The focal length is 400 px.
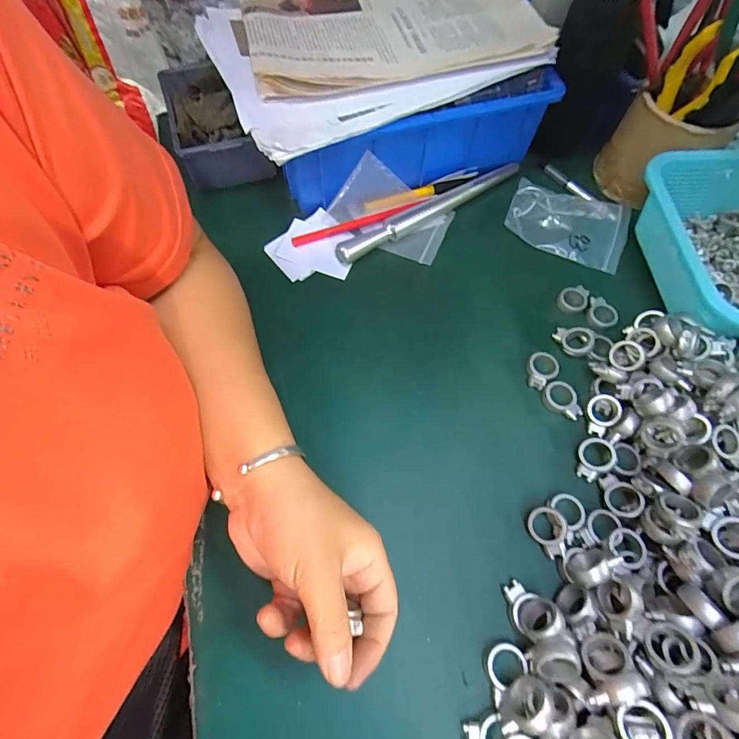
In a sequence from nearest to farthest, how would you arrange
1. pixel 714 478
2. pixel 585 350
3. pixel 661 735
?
pixel 661 735 < pixel 714 478 < pixel 585 350

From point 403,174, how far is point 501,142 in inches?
4.17

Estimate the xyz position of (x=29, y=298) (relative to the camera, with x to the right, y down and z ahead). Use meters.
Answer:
(-0.118, -0.025, 0.139)

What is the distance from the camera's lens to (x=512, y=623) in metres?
0.266

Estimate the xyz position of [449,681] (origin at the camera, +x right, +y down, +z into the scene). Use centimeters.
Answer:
(5.2, 20.1, 25.7)

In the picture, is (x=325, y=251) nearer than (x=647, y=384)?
No

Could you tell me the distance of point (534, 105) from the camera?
15.45 inches

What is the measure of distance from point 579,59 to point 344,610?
511 mm

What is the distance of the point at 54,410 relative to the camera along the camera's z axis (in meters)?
0.156

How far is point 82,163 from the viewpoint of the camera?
6.67 inches

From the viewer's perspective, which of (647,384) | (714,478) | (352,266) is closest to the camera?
(714,478)

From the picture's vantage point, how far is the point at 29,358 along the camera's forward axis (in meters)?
0.143

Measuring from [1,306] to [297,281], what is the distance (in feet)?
0.906

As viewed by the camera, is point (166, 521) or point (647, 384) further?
point (647, 384)

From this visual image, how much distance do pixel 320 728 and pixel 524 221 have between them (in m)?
0.464

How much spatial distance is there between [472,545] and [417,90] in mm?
404

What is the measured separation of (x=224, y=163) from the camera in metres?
0.414

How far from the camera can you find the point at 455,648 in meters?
0.265

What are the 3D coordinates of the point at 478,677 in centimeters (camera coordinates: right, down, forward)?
(7.0, 19.9, 25.7)

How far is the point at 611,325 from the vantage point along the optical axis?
369 mm

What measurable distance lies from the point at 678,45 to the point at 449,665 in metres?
0.517

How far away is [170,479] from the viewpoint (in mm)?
216

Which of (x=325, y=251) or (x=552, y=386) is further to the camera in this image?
(x=325, y=251)
